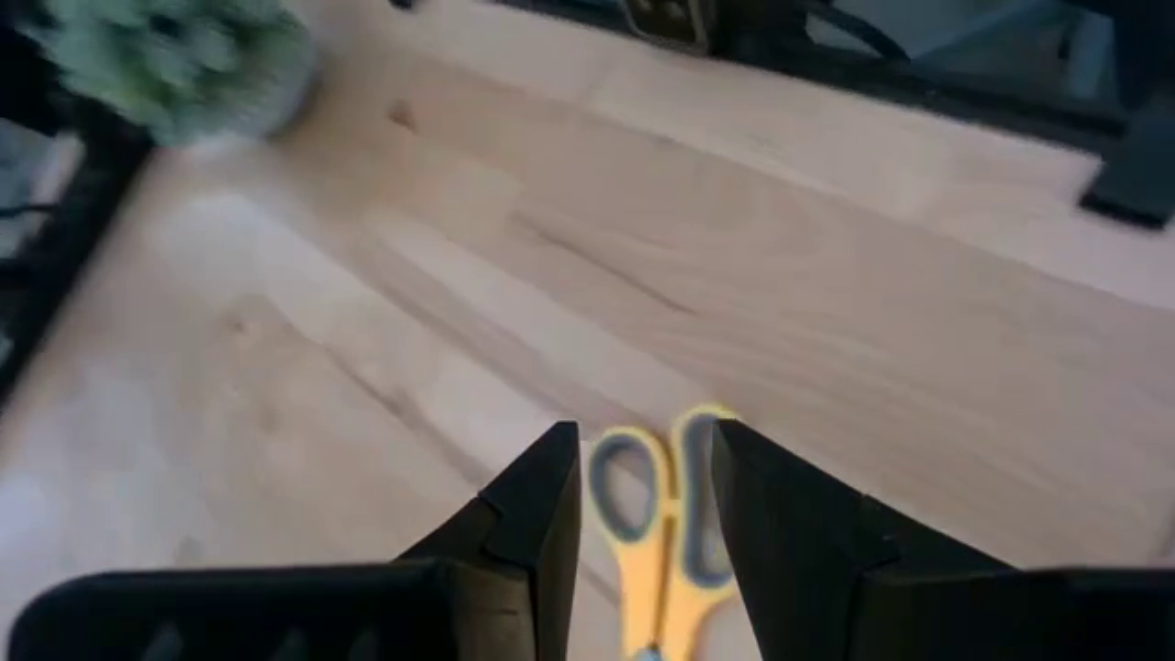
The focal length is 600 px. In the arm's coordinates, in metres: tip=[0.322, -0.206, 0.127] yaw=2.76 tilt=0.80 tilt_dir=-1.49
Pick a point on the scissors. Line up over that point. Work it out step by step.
Scissors: pixel (671, 590)
Where the gripper would land: (768, 495)
Gap right in the image ≈ -0.036 m
Gap up in the image ≈ -0.033 m
Image right, in the arm's axes = (cos(yaw), sin(yaw)) = (cos(2.76), sin(2.76)) = (-0.928, 0.372)
Image up, in the arm's axes = (-sin(yaw), cos(yaw)) = (-0.372, -0.928)
Move = gap right · image right + gap up · image up = -0.036 · (-0.928, 0.372) + (-0.033) · (-0.372, -0.928) = (0.046, 0.017) m
Goal = tip + move = (0.322, -0.206) + (0.046, 0.017) = (0.368, -0.189) m
Distance to move = √(0.046² + 0.017²) = 0.049 m
Lined up already (within 0.02 m)? 0.049 ≥ 0.02, so no
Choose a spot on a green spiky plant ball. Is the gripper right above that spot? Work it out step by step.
Green spiky plant ball: pixel (197, 65)
Where the gripper would land: (768, 495)
Gap right in the image ≈ -0.266 m
Gap up in the image ≈ 0.231 m
Image right, in the arm's axes = (cos(yaw), sin(yaw)) = (cos(2.76), sin(2.76)) = (-0.928, 0.372)
Image up, in the arm's axes = (-sin(yaw), cos(yaw)) = (-0.372, -0.928)
Move = gap right · image right + gap up · image up = -0.266 · (-0.928, 0.372) + 0.231 · (-0.372, -0.928) = (0.161, -0.313) m
Goal = tip + move = (0.322, -0.206) + (0.161, -0.313) = (0.483, -0.519) m
Distance to move = √(0.161² + (-0.313)²) = 0.352 m
Lined up (within 0.02 m)? 0.352 ≥ 0.02, so no
